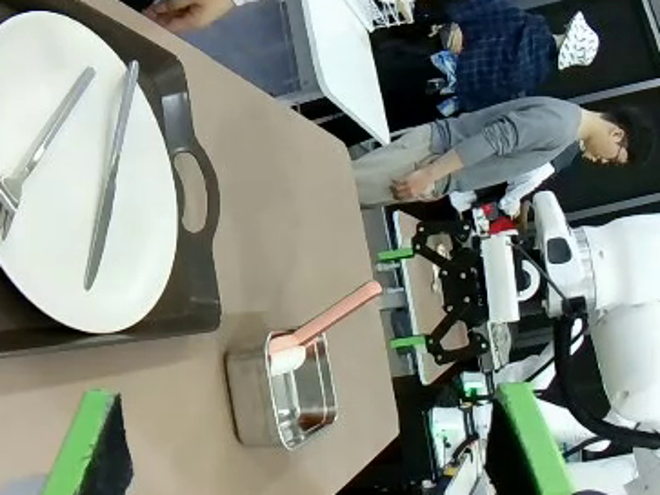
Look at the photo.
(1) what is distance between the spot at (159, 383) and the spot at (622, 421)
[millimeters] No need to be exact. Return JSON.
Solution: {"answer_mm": 482}
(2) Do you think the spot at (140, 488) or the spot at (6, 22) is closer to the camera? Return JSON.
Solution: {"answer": "spot at (6, 22)"}
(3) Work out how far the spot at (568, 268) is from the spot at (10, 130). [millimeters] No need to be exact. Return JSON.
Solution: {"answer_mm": 501}
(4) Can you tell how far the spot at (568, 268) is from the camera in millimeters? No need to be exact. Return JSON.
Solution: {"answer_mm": 608}
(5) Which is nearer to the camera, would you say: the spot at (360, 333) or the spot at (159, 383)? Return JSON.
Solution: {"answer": "spot at (159, 383)"}
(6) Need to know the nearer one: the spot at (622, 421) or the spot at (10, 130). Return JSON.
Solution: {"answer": "spot at (10, 130)"}
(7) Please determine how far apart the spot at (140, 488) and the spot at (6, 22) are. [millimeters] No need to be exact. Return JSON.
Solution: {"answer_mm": 378}
